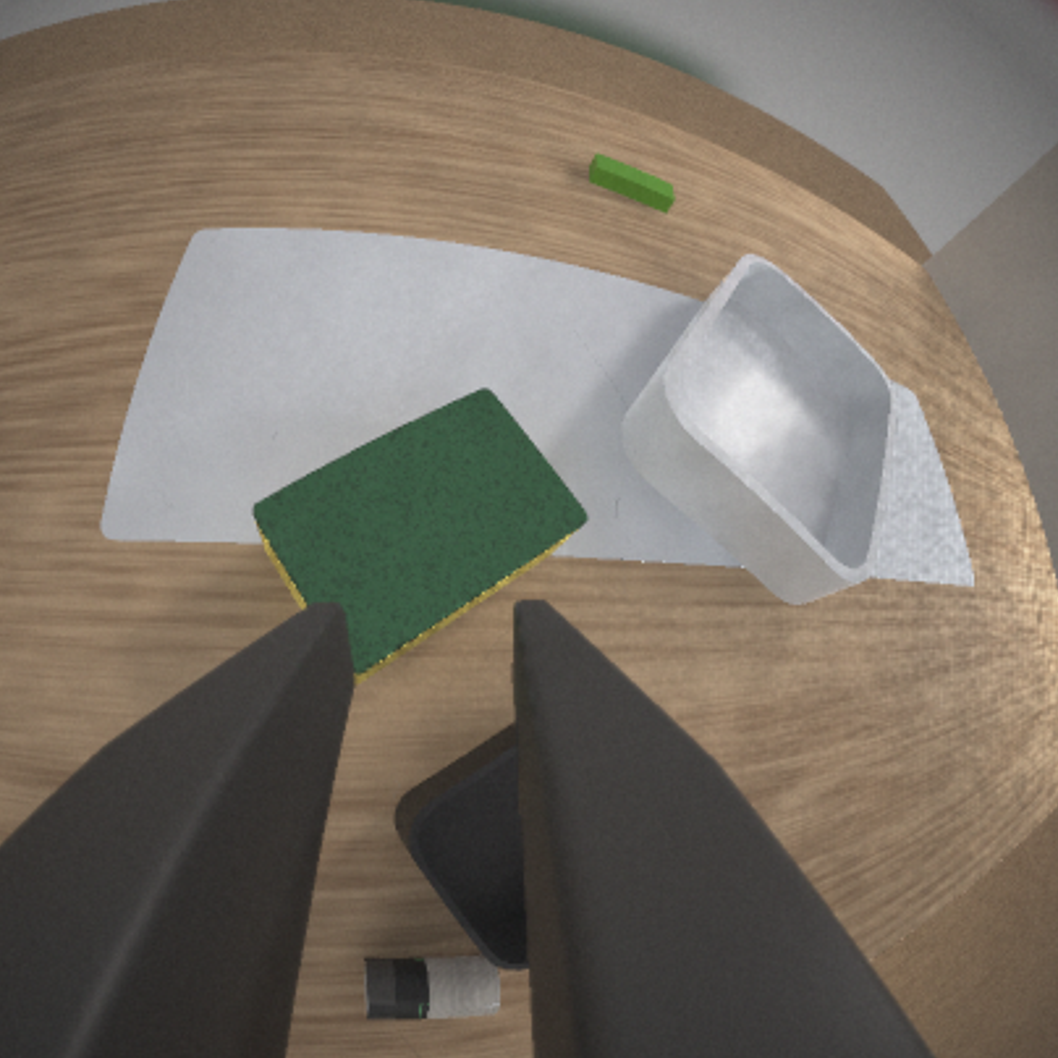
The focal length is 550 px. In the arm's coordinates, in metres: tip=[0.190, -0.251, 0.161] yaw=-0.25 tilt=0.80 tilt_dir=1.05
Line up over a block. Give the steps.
Block: at (632, 182)
Where the gripper would land, going straight down: (381, 698)
Offset right in the image ≈ 0.171 m
Offset up in the image ≈ 0.398 m
Image right, in the arm's axes = (cos(yaw), sin(yaw)) = (cos(-0.25), sin(-0.25)) = (0.969, -0.247)
Image up, in the arm's axes = (-sin(yaw), cos(yaw)) = (0.247, 0.969)
Move = offset right × image right + offset up × image up = 0.171 × (0.969, -0.247) + 0.398 × (0.247, 0.969) = (0.264, 0.343) m
New position = tip + move = (0.190, -0.251) + (0.264, 0.343) = (0.454, 0.092) m
Length of the move = √(0.264² + 0.343²) = 0.433 m
Lined up to begin with (within 0.02 m)? 0.433 ≥ 0.02, so no
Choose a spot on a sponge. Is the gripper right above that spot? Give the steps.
Sponge: at (417, 525)
Where the gripper would land, going straight down: (381, 698)
Offset right in the image ≈ 0.008 m
Offset up in the image ≈ 0.059 m
Image right, in the arm's axes = (cos(yaw), sin(yaw)) = (cos(-0.25), sin(-0.25)) = (0.969, -0.247)
Image up, in the arm's axes = (-sin(yaw), cos(yaw)) = (0.247, 0.969)
Move = offset right × image right + offset up × image up = 0.008 × (0.969, -0.247) + 0.059 × (0.247, 0.969) = (0.022, 0.055) m
New position = tip + move = (0.190, -0.251) + (0.022, 0.055) = (0.212, -0.196) m
Length of the move = √(0.022² + 0.055²) = 0.059 m
Lined up (within 0.02 m)? 0.059 ≥ 0.02, so no
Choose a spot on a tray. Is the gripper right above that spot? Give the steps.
Tray: at (773, 425)
Where the gripper would land, going straight down: (381, 698)
Offset right in the image ≈ 0.243 m
Offset up in the image ≈ 0.171 m
Image right, in the arm's axes = (cos(yaw), sin(yaw)) = (cos(-0.25), sin(-0.25)) = (0.969, -0.247)
Image up, in the arm's axes = (-sin(yaw), cos(yaw)) = (0.247, 0.969)
Move = offset right × image right + offset up × image up = 0.243 × (0.969, -0.247) + 0.171 × (0.247, 0.969) = (0.278, 0.106) m
New position = tip + move = (0.190, -0.251) + (0.278, 0.106) = (0.468, -0.145) m
Length of the move = √(0.278² + 0.106²) = 0.298 m
Lined up (within 0.02 m)? 0.298 ≥ 0.02, so no
